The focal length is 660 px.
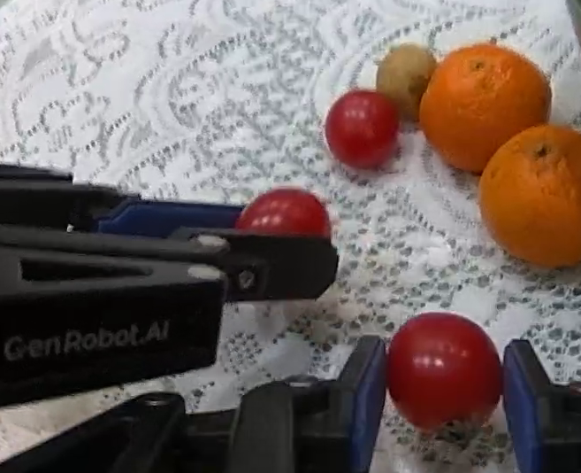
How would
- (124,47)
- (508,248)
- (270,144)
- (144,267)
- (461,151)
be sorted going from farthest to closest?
1. (124,47)
2. (270,144)
3. (461,151)
4. (508,248)
5. (144,267)

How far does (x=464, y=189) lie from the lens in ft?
0.750

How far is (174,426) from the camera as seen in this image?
92 mm

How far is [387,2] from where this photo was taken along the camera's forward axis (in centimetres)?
31.0

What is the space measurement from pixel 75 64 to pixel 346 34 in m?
0.174

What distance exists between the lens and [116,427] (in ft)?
0.296

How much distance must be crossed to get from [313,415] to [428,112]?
0.479ft

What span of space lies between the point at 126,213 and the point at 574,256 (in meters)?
0.131

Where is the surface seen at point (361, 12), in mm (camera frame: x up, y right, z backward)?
(109, 32, -310)

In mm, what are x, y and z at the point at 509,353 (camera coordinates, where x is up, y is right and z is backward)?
(-24, 43, -125)

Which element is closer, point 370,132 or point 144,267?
point 144,267

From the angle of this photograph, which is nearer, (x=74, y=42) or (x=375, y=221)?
(x=375, y=221)

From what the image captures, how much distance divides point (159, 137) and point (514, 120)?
167 mm

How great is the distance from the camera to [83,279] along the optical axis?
122mm

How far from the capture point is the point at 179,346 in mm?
124

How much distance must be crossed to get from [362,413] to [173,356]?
0.125ft

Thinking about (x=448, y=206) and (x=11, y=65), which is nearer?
(x=448, y=206)

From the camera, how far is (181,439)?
0.092 meters

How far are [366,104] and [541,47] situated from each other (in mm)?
83

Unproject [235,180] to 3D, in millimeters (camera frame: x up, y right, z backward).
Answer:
(23, -23, -271)

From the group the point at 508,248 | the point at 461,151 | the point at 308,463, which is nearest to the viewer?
the point at 308,463

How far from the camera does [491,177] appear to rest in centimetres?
19.4

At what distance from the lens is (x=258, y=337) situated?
22.2 cm
